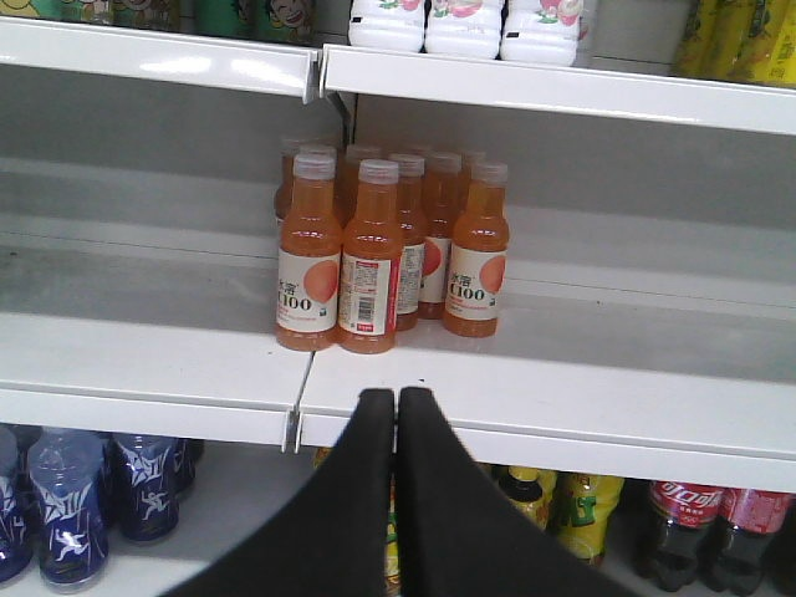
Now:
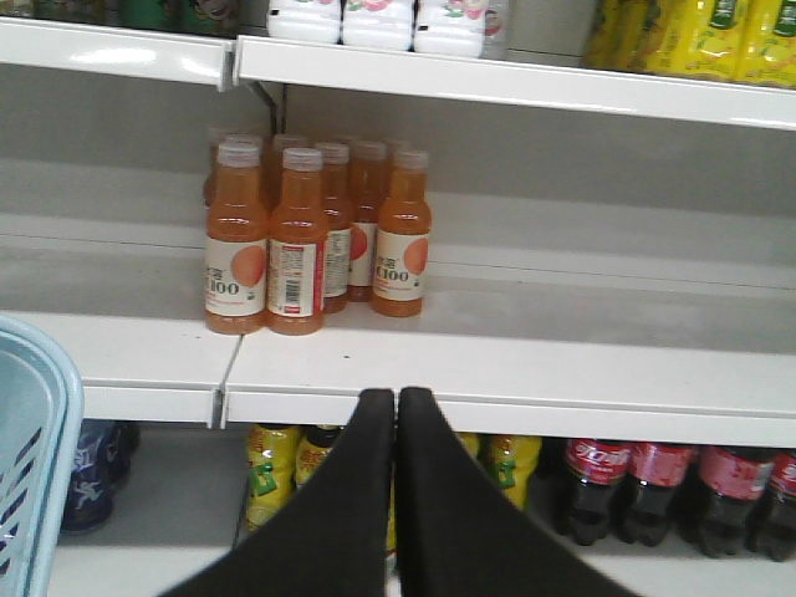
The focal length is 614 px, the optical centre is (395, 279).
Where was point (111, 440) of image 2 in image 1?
[177, 450]
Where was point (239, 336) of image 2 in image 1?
[310, 353]
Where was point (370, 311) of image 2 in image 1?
[441, 330]
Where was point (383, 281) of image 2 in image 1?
[457, 299]
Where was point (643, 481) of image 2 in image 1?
[736, 526]
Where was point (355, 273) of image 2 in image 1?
[426, 289]
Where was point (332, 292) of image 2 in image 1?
[404, 309]
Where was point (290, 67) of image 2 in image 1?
[375, 76]
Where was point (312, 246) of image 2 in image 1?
[387, 262]
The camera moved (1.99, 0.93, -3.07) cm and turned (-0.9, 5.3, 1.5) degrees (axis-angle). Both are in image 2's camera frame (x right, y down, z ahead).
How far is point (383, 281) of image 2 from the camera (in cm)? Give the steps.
Same point in image 1: (457, 299)
Lens distortion: small
Corrected for the turn = (457, 299) rotated by (0.9, -5.3, -1.5) degrees = (400, 288)
Shift in x = 400 - 383 = 17 px
Pixels from centre = 400 - 395 = 5 px
Depth = (focal length * move right - pixels from centre * move ahead) / shift = (614 * 1.99 - 5 * (-3.07)) / 17 = (1221.86 - (-15.35)) / 17 = 1237.21 / 17 = 72.8 cm
